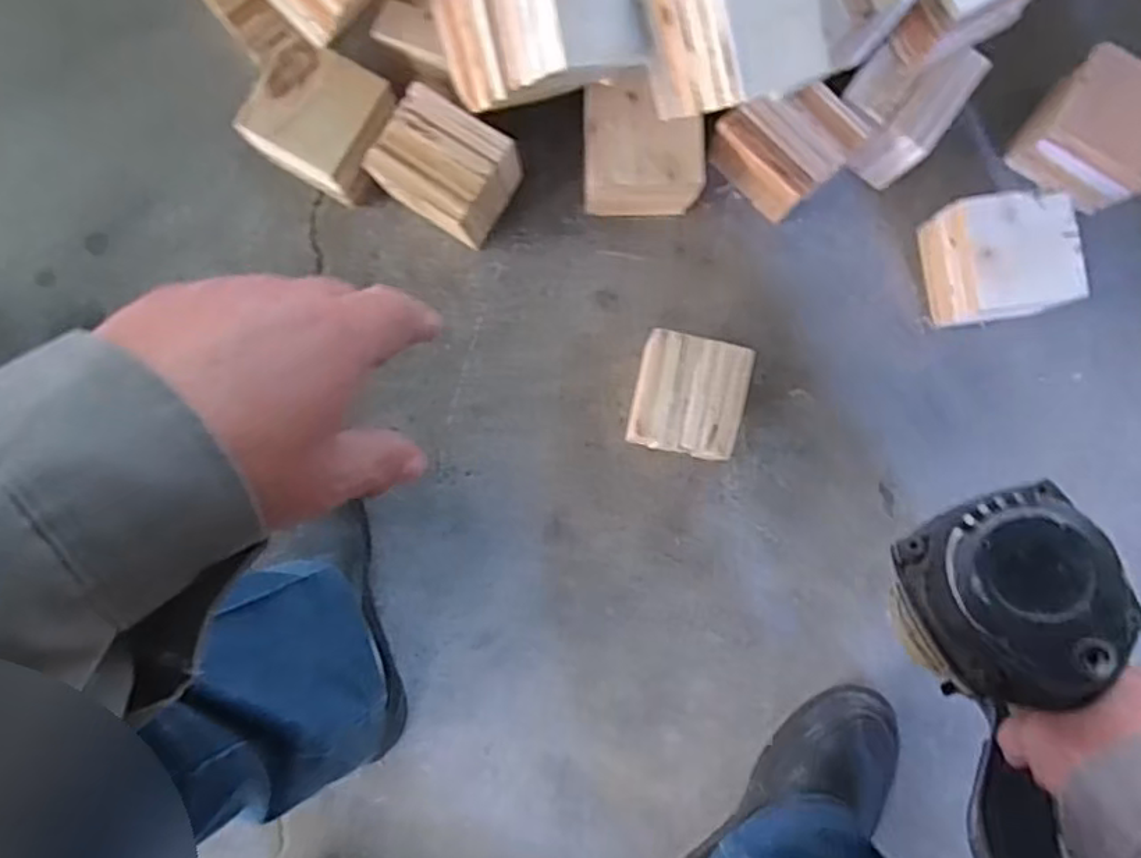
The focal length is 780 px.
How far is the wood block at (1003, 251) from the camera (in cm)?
67.5
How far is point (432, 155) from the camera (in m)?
0.629
